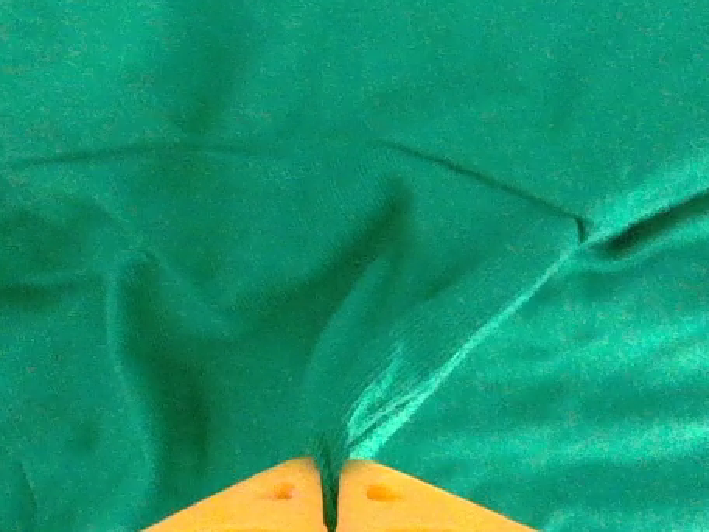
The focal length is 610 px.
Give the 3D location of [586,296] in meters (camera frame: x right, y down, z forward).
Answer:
(0.060, 0.008, 0.160)

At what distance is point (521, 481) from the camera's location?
17.8cm

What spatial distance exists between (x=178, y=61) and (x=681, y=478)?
18.2 cm

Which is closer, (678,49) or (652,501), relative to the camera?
(678,49)

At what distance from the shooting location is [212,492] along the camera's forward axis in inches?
6.36

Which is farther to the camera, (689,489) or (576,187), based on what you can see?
(689,489)

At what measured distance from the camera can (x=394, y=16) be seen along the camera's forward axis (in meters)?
0.148

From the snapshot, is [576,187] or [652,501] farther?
[652,501]

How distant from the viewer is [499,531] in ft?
0.227

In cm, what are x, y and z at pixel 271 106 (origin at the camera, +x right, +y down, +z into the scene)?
(-2.0, -3.9, 14.8)

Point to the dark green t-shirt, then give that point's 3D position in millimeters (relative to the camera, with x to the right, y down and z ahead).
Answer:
[492, 122], at (34, -36, 154)

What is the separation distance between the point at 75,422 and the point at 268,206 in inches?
3.07

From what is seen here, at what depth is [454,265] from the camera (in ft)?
0.499

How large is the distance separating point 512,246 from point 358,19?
67 mm

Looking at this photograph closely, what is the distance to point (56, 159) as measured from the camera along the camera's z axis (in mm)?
141

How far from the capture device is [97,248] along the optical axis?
15.0cm

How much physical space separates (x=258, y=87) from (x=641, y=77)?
0.312 ft

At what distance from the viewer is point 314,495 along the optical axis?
7.7 cm
